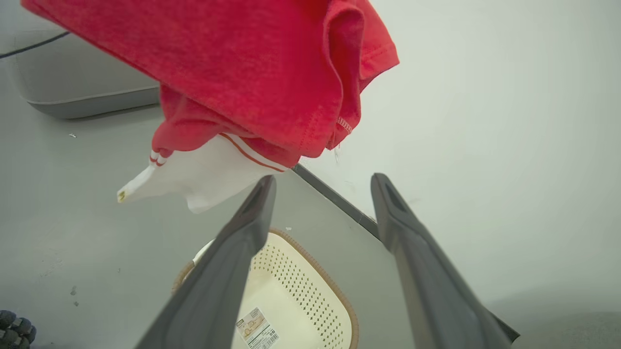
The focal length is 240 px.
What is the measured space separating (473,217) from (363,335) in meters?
0.35

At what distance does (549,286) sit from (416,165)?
0.33 meters

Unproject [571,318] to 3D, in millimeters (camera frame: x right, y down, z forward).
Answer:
(472, 268, 399)

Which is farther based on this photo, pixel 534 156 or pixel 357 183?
pixel 357 183

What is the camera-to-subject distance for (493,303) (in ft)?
1.62

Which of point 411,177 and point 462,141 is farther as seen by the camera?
point 411,177

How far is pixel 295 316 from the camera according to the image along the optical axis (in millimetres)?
474

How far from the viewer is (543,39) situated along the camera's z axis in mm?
348

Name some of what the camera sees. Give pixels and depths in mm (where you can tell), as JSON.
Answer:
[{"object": "clothing", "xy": [252, 72]}, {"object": "basket", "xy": [295, 285], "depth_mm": 467}, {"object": "paper label", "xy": [254, 329], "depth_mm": 458}]

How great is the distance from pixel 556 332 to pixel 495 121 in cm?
42.0

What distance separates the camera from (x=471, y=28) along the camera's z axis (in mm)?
412

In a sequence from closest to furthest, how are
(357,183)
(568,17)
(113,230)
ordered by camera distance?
(568,17) < (113,230) < (357,183)

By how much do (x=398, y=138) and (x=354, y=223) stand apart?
30.5cm

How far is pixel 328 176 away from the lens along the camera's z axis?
75.7 cm

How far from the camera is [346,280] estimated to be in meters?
0.62

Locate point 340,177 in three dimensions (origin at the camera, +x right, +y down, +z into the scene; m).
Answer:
(0.089, 0.016, 0.725)

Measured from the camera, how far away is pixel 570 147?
1.171 feet

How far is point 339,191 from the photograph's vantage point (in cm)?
74.1
